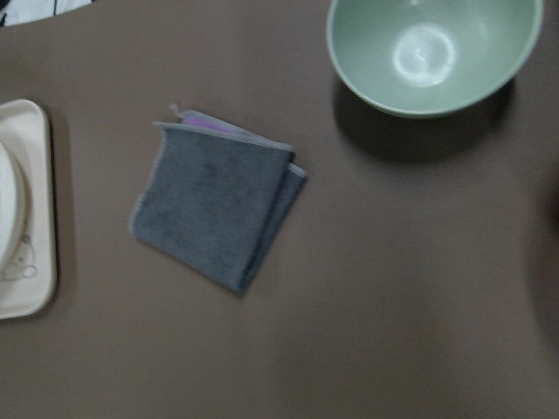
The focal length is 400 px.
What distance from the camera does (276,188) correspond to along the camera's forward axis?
339 mm

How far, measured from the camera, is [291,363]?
1.064 ft

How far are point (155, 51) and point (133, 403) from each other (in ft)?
1.096

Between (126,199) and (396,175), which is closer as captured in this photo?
(396,175)

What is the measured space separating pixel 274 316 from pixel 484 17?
283 mm

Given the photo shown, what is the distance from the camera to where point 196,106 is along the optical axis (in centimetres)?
37.8

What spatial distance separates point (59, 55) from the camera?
0.436 meters

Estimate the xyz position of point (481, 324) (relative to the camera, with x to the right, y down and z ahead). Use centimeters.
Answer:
(14.3, 8.3, 28.8)

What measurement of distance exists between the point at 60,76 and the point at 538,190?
462 mm

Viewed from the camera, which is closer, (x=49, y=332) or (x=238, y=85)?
(x=238, y=85)

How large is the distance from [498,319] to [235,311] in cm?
20.1

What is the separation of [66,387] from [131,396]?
0.074m

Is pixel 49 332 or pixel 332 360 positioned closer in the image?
pixel 332 360

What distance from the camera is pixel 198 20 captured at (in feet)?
1.275

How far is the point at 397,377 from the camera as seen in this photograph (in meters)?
0.299

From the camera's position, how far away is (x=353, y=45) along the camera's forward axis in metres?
0.306

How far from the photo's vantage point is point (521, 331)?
28.0 cm

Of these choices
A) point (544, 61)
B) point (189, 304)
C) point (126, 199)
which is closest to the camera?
point (544, 61)

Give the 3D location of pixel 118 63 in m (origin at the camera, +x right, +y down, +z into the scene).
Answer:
(-0.165, -0.148, 0.411)

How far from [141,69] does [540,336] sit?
16.08 inches

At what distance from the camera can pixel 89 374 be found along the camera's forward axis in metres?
0.380

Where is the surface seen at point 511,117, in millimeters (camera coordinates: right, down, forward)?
(170, -67, 298)

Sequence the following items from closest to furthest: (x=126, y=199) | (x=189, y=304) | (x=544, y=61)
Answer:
1. (x=544, y=61)
2. (x=189, y=304)
3. (x=126, y=199)
